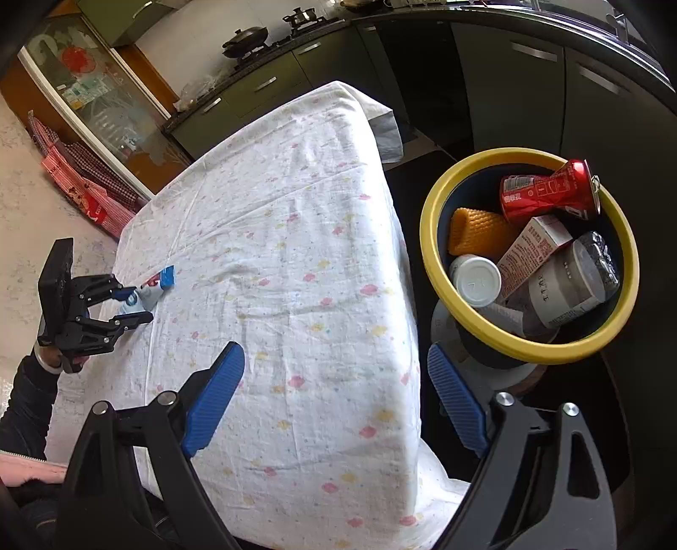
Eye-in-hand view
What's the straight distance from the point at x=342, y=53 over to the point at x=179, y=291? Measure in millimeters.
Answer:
approximately 1531mm
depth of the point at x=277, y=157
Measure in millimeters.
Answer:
approximately 314mm
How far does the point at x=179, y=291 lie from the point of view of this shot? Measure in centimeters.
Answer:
approximately 26.2cm
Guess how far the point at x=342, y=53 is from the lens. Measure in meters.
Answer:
approximately 1.067m
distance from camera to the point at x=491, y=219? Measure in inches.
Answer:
approximately 9.4in
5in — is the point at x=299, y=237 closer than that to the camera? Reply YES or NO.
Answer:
NO
